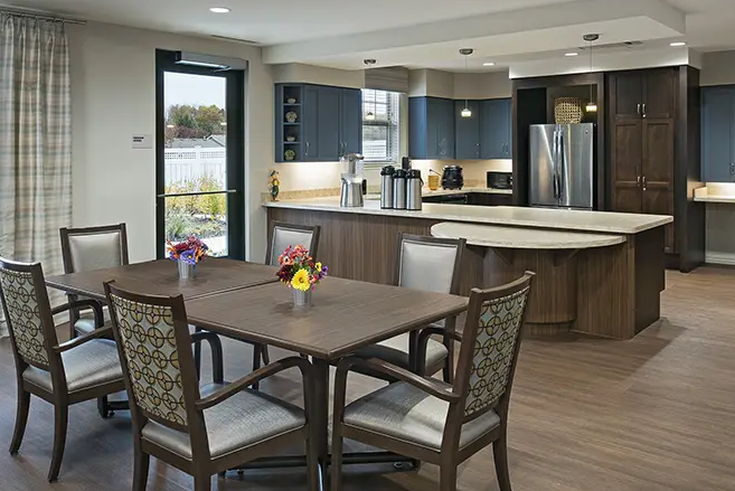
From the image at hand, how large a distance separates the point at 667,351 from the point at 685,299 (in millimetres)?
2084

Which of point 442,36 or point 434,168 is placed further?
point 434,168

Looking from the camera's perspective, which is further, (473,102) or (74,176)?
(473,102)

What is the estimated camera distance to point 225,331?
2.93 meters

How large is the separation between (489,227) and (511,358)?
341 cm

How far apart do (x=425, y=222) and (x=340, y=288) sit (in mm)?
3128

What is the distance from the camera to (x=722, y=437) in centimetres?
372

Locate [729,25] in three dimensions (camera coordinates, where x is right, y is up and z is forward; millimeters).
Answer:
(3278, 1991, 7038)

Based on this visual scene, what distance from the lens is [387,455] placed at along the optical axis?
3336 mm

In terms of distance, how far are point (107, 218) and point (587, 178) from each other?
5.47 metres

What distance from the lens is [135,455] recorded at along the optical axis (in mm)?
2727

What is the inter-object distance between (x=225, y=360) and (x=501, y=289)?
2944 millimetres

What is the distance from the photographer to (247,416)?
272cm

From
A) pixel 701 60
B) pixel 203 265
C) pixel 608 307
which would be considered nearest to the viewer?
pixel 203 265

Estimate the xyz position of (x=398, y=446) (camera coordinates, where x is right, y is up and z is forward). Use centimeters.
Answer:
(11, -72, 270)

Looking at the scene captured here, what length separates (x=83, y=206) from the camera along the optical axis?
6374mm

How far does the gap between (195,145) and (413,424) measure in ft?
17.4

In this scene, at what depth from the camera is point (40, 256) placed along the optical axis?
19.4 ft

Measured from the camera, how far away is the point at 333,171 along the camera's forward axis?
882 cm

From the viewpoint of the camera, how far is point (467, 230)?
6.00m

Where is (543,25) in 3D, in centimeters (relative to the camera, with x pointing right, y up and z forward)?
(133, 167, 588)

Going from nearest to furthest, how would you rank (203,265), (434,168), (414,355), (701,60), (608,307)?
(414,355), (203,265), (608,307), (701,60), (434,168)

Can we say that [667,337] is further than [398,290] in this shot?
Yes
